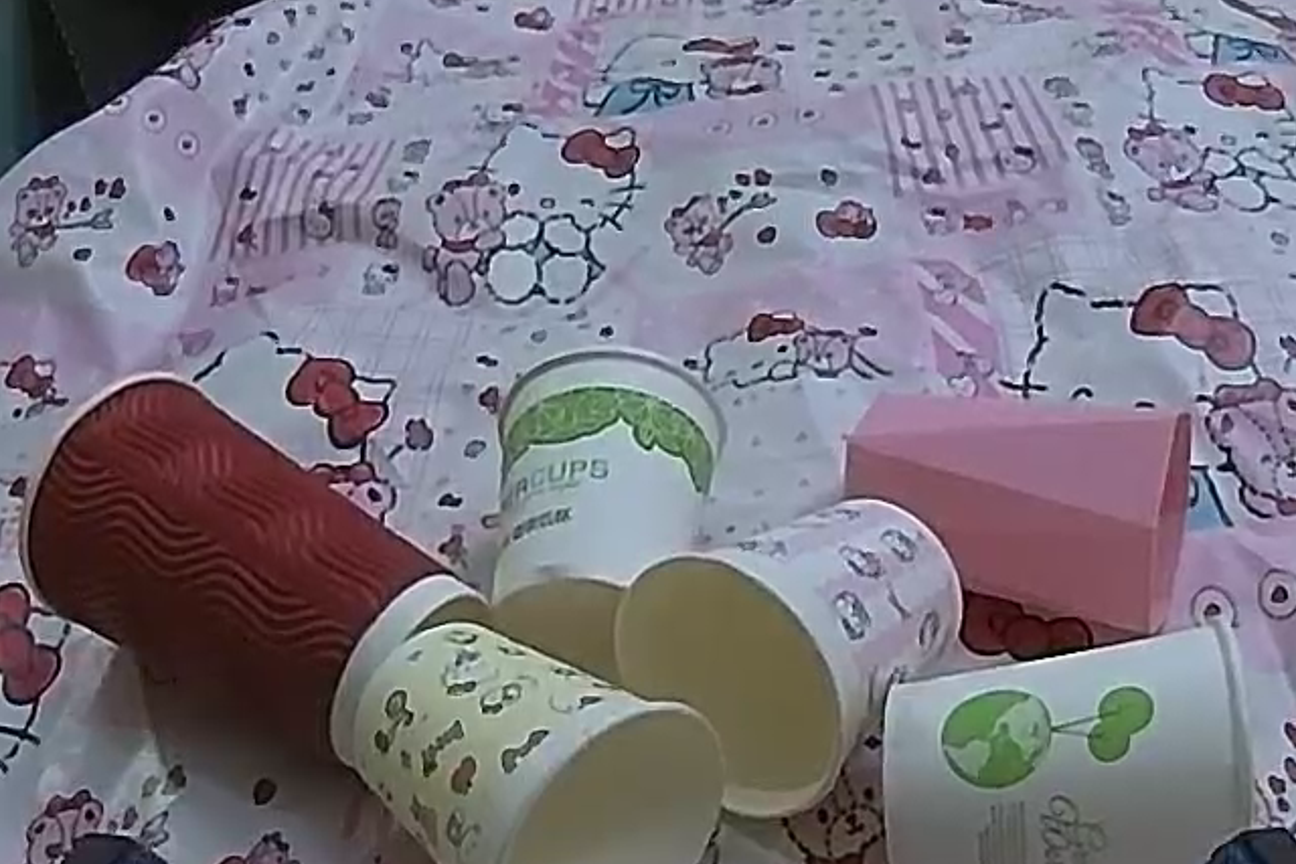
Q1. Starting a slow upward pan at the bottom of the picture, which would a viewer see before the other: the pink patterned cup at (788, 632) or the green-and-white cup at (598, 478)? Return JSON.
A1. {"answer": "the pink patterned cup"}

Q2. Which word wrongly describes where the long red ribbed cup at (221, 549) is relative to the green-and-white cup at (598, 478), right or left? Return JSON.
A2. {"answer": "right"}

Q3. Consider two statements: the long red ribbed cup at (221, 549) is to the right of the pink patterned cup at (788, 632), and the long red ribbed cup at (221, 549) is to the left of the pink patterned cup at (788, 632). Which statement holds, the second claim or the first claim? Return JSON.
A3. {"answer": "the second claim"}

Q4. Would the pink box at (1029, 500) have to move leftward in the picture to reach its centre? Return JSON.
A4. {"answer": "yes"}

